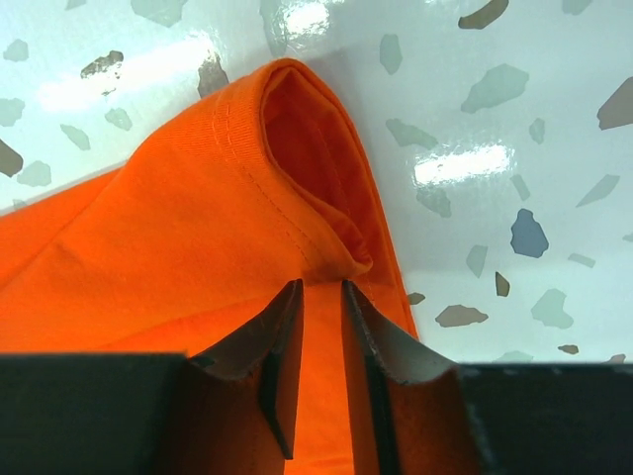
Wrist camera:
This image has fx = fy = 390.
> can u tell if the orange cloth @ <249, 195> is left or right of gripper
left
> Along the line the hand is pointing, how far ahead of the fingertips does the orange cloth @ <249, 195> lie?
~0.4 in
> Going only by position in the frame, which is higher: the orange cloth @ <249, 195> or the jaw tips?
the orange cloth @ <249, 195>
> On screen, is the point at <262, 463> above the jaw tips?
no
